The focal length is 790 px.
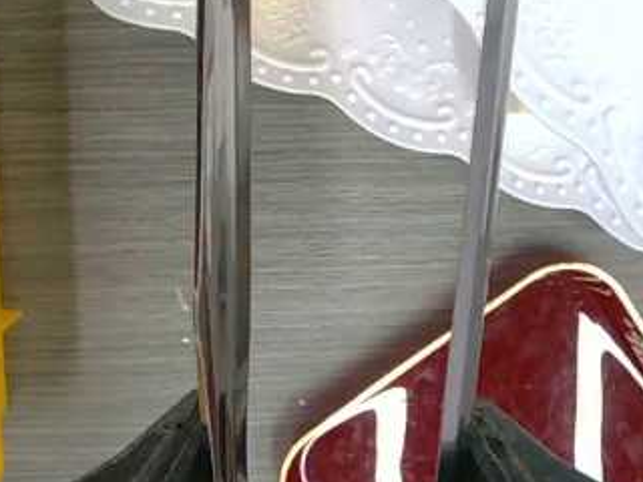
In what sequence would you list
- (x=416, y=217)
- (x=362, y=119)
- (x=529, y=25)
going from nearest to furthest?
(x=529, y=25)
(x=362, y=119)
(x=416, y=217)

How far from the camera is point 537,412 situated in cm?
33.9

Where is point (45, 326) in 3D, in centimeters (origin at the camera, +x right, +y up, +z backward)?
(-11.3, -3.5, -32.6)

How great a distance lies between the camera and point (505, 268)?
13.02 inches

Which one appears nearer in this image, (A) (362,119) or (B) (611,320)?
(A) (362,119)

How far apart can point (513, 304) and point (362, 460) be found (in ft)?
0.31

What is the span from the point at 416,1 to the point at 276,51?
0.06 meters

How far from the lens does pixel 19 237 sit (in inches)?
12.60

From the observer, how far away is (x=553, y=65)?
7.02 inches

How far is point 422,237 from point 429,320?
3.6cm

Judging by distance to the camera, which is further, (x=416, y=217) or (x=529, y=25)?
(x=416, y=217)

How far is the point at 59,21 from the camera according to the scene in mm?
307

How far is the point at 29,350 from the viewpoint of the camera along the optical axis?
328 mm

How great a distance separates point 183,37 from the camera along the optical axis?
0.31m

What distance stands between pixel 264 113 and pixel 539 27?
154 mm

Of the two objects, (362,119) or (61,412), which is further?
(61,412)

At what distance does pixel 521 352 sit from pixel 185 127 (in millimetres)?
167

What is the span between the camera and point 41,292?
32.4 cm

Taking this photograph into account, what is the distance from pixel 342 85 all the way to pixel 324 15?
0.03 metres

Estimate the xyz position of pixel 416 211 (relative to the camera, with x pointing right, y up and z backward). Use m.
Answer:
(0.039, 0.012, -0.325)

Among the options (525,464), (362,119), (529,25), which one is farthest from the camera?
(362,119)

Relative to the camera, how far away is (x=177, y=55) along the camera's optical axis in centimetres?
31.1

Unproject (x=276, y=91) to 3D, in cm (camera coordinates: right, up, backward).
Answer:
(-1.7, 5.8, -31.5)
